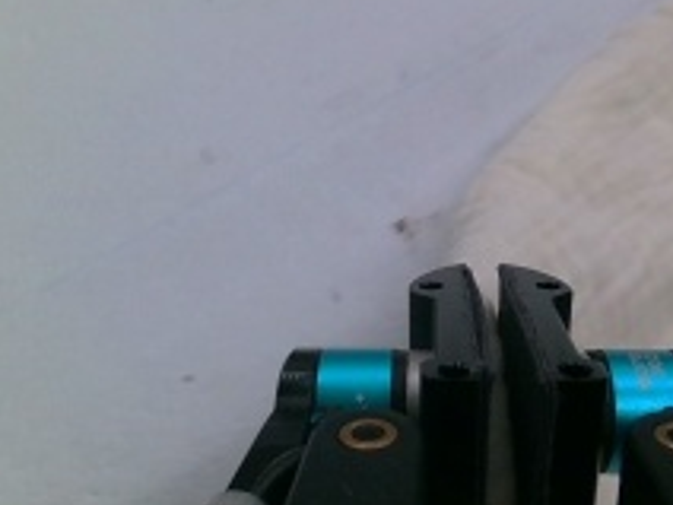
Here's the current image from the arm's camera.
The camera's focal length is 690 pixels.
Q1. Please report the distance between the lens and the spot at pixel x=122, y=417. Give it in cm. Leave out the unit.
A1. 14.9

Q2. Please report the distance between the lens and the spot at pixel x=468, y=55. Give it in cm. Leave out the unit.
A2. 22.2

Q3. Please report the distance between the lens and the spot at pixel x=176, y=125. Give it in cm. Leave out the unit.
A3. 20.2

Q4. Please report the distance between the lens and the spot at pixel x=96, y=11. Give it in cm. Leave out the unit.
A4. 23.2

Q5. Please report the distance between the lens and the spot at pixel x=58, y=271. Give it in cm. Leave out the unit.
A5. 17.2

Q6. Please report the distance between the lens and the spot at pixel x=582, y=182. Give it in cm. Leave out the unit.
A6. 18.9

